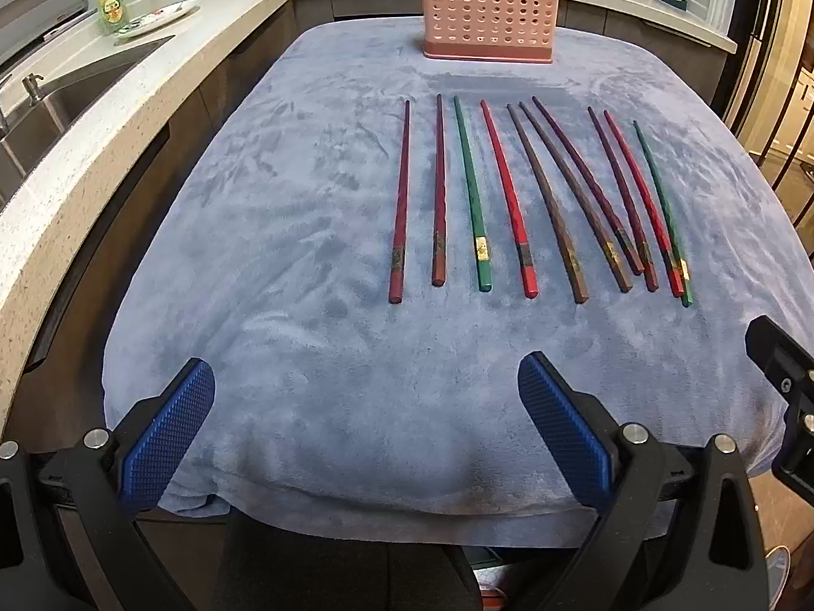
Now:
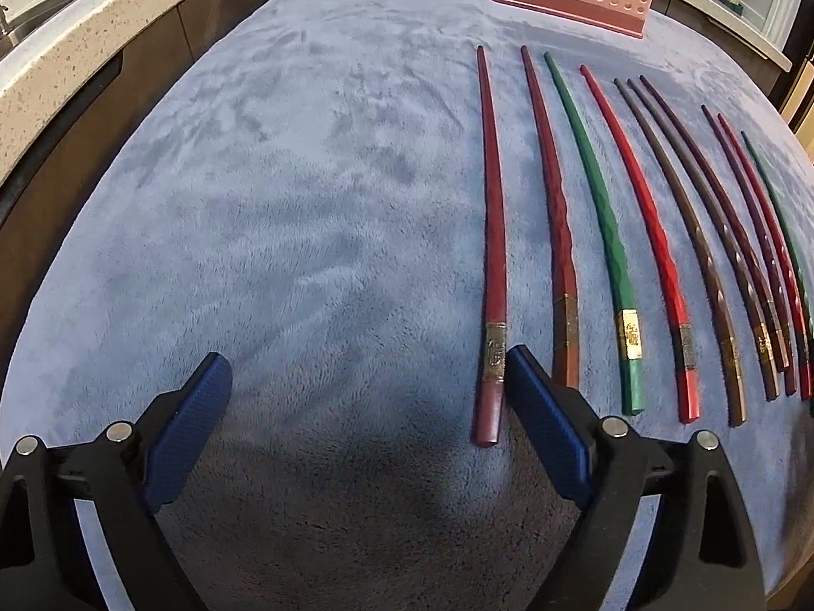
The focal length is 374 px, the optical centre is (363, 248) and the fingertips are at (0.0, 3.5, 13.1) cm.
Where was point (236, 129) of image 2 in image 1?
[258, 171]
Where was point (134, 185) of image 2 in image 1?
[199, 206]
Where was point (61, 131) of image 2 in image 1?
[132, 183]
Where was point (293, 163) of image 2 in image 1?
[293, 186]
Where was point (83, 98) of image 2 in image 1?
[144, 159]
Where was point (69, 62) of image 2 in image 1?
[134, 135]
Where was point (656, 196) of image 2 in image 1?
[518, 177]
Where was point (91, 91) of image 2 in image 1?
[150, 153]
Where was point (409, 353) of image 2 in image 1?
[354, 265]
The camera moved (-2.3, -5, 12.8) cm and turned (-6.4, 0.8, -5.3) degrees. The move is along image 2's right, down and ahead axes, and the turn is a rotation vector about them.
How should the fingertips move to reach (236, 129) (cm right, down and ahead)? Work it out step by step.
Match in image 1: (258, 171)
Lens distortion: too large to triangulate
Depth by eye ≈ 18.2 cm
Right of the camera ≈ -6.7 cm
Down from the camera ≈ -6.2 cm
From the fingertips = (right, down, depth) - fingertips = (-6.7, -6.2, 18.2) - (0.0, 3.5, 13.1) = (-6.7, -9.7, 5.1) cm
Between the fingers? no
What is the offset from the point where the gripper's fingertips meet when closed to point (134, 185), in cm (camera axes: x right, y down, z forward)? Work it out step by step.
Match in image 1: (199, 206)
Lens distortion: too large to triangulate
Depth by eye ≈ 16.4 cm
Right of the camera ≈ -11.7 cm
Down from the camera ≈ -3.2 cm
From the fingertips = (right, down, depth) - fingertips = (-11.7, -3.2, 16.4) - (0.0, 3.5, 13.1) = (-11.7, -6.7, 3.3) cm
Between the fingers? no
